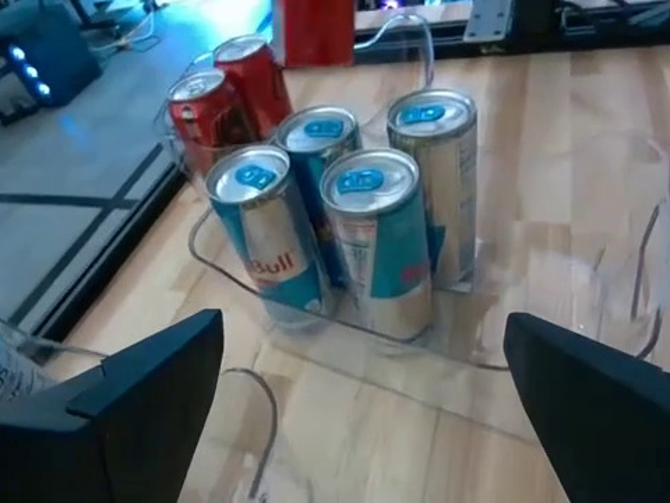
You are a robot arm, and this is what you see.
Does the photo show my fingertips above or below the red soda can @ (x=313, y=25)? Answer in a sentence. In the photo, the fingertips are below the red soda can @ (x=313, y=25).
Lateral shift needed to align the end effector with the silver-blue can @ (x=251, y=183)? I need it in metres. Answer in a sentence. Relative to the jaws, the side-to-side position of the silver-blue can @ (x=251, y=183) is 0.053 meters to the left.
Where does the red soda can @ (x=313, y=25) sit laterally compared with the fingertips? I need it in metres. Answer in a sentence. To be in line with the red soda can @ (x=313, y=25), the fingertips should slide 0.021 meters to the left.
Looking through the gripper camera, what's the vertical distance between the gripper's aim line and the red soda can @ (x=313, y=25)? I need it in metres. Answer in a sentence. In the end effector's frame, the red soda can @ (x=313, y=25)'s up/down displacement from the approach line is 0.104 meters up.
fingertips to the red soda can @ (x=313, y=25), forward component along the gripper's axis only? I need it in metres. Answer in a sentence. Moving straight along its axis, the tool tip reaches the level of the red soda can @ (x=313, y=25) after 0.293 meters.
